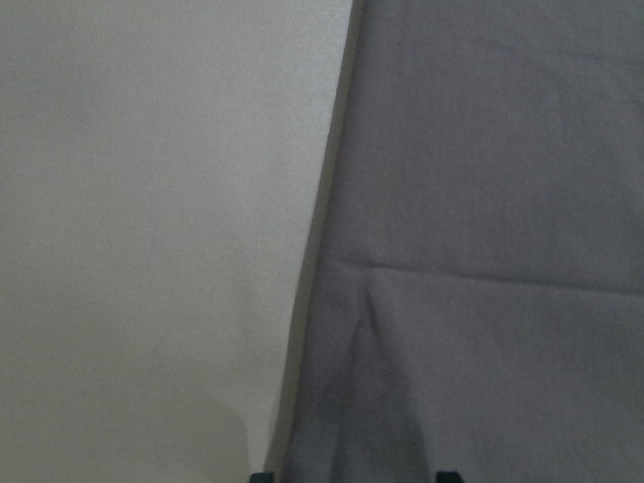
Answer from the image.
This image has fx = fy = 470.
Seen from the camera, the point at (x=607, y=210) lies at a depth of 225 mm.
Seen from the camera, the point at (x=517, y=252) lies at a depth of 206 mm.
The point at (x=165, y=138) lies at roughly 172 mm from the camera.
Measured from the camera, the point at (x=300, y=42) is 195 mm away.
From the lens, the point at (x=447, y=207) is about 200 mm away.
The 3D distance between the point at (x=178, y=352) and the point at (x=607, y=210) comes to 204 mm.
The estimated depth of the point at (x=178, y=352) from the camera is 161 mm.
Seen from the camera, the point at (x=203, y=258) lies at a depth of 169 mm.
